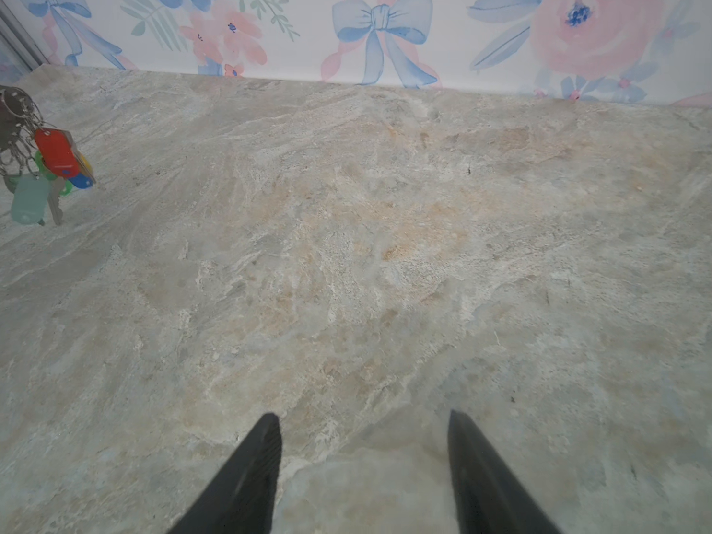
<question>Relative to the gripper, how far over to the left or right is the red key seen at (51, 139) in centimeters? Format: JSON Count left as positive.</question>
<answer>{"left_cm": 27.9}</answer>
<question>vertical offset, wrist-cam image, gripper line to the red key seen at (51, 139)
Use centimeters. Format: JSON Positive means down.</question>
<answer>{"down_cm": -3.6}</answer>
